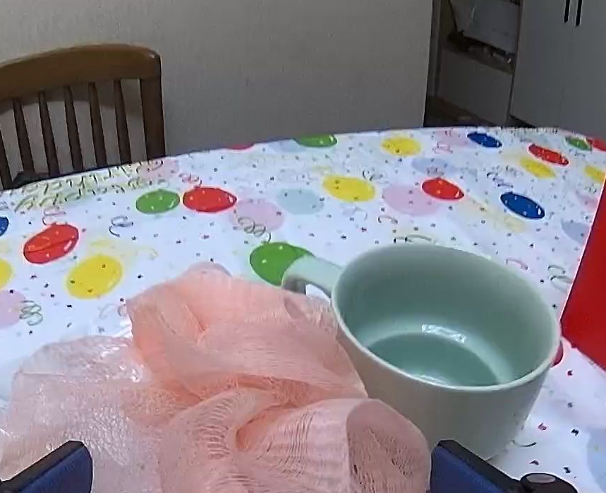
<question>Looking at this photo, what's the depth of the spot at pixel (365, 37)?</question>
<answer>1.214 m</answer>
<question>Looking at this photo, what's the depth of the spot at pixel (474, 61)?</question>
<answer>2.748 m</answer>
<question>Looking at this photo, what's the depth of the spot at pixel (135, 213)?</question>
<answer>0.390 m</answer>
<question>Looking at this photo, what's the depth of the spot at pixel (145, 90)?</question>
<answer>0.955 m</answer>
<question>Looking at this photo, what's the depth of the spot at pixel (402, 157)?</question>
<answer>0.495 m</answer>
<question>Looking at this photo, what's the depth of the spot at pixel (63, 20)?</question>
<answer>0.911 m</answer>
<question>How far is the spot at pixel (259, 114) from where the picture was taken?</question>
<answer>1.203 m</answer>
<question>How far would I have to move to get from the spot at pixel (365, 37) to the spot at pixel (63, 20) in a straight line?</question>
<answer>0.690 m</answer>
